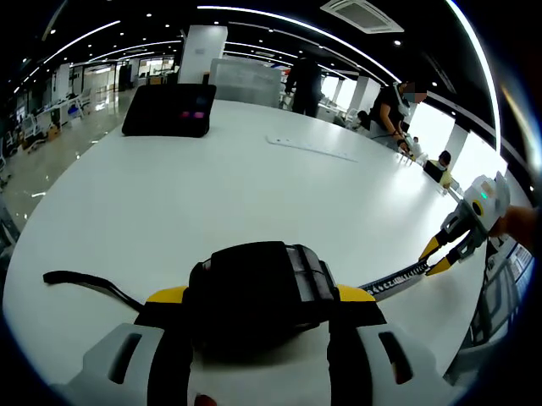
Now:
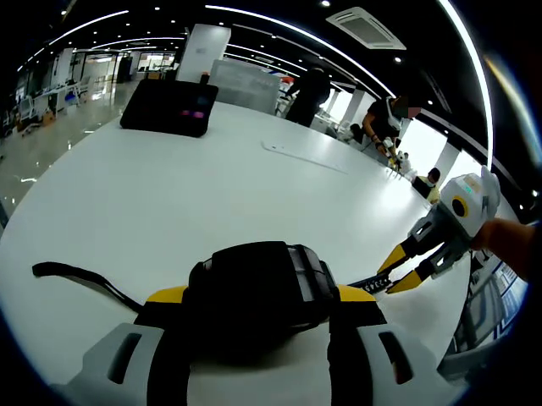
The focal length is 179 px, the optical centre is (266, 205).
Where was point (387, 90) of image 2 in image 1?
[391, 75]
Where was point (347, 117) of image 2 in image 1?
[354, 104]
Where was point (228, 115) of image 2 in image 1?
[230, 112]
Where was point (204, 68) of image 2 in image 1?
[205, 69]
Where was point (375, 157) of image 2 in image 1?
[385, 143]
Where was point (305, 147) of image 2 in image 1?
[312, 138]
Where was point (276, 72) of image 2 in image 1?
[278, 65]
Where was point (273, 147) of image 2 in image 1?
[277, 140]
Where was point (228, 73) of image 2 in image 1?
[229, 70]
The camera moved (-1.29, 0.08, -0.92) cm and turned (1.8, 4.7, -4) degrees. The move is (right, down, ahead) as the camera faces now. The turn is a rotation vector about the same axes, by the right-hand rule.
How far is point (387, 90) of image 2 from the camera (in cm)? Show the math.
In image 1: (391, 75)
Lens distortion: too large to triangulate
Depth ≈ 329.3 cm
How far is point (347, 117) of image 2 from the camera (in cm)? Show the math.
In image 1: (354, 104)
Lens distortion: too large to triangulate
Depth ≈ 517.3 cm
